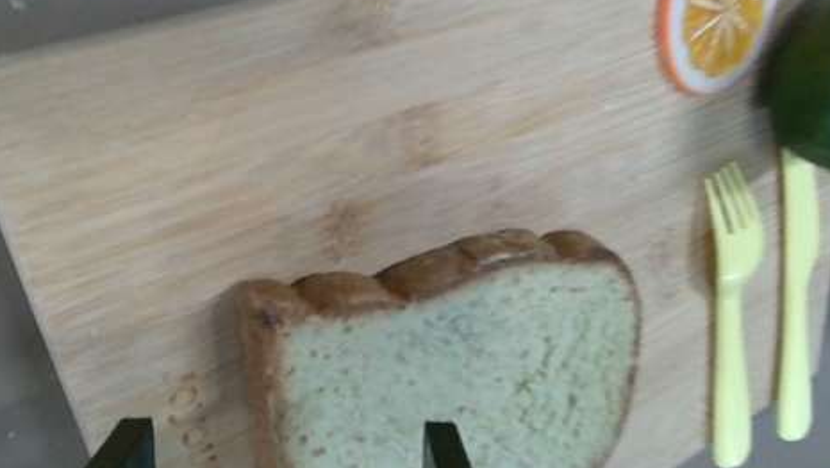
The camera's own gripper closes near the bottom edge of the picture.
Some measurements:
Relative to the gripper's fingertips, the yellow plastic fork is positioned seven inches right, zero inches up and five inches forward.
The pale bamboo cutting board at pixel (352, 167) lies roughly three inches from the fingertips.
